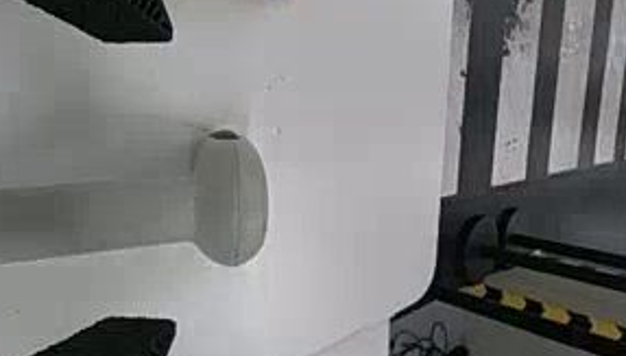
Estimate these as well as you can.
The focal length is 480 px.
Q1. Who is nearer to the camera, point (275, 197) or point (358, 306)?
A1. Point (275, 197), I think.

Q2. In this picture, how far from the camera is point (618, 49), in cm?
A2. Looks like 335.9 cm.

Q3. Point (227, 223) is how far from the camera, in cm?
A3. It's 22.5 cm away.

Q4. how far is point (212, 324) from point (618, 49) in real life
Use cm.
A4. roughly 399.3 cm

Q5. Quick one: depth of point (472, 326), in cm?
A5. Its depth is about 218.8 cm.

